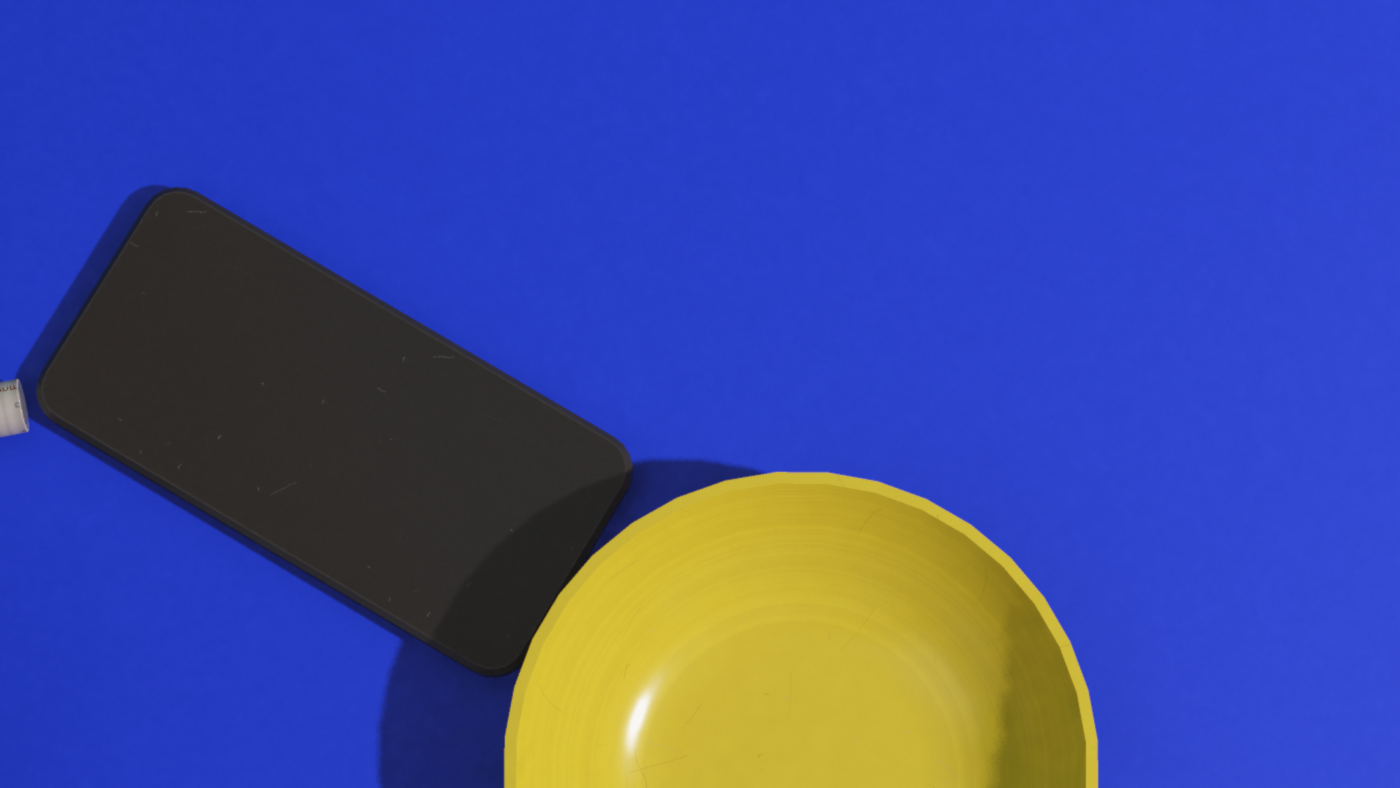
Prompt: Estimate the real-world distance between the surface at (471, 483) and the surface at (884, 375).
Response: 11 centimeters

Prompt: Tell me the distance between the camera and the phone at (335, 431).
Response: 135 centimeters

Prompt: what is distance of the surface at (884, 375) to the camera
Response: 136 centimeters

